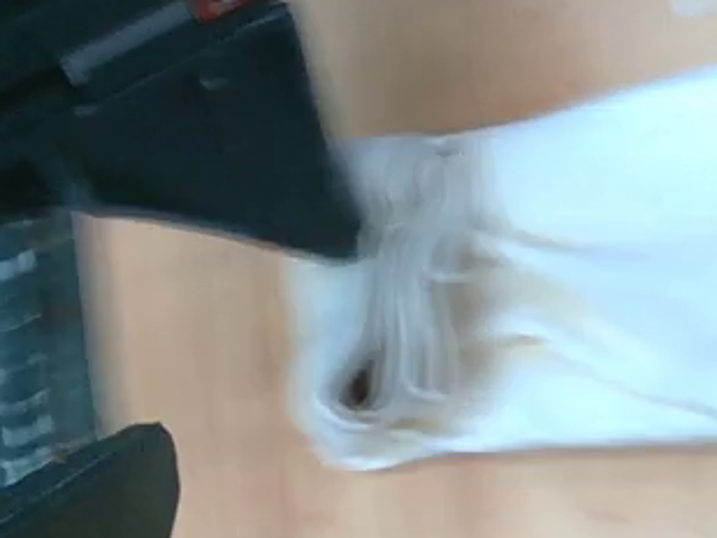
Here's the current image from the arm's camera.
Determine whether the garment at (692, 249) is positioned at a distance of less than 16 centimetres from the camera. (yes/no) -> No
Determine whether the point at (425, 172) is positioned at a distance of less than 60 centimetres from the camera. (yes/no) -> Yes
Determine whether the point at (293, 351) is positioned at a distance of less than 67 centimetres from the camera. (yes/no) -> Yes
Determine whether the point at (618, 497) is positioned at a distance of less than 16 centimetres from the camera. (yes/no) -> No
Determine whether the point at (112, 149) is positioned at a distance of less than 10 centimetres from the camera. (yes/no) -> No
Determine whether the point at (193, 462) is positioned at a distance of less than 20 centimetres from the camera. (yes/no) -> No
